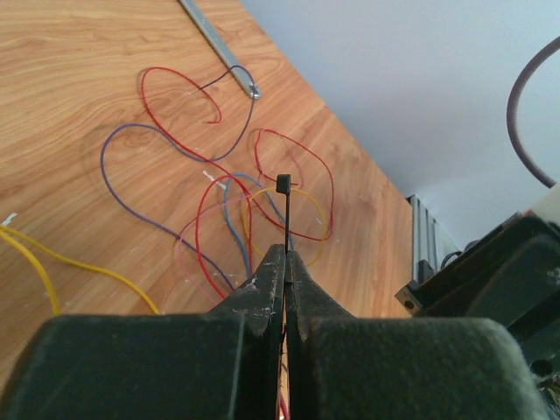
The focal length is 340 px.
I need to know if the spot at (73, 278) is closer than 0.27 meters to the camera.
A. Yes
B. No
A

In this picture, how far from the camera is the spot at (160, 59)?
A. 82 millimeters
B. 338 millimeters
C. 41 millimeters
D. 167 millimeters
B

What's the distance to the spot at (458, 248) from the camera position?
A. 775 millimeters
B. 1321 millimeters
A

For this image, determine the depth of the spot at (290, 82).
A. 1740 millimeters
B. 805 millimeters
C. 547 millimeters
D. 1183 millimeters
C

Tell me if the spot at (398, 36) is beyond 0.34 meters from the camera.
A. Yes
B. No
A

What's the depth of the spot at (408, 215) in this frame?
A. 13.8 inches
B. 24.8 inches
B

